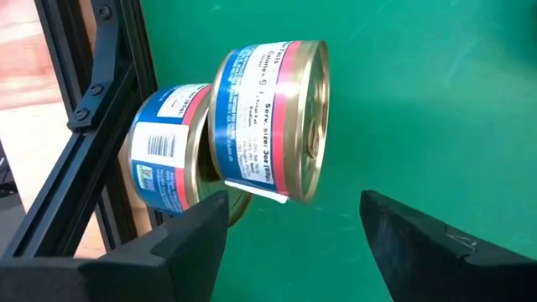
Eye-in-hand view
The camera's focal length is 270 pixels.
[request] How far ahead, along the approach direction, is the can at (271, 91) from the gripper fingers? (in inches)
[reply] 0.6 inches or so.
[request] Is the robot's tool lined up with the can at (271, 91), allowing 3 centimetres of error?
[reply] no
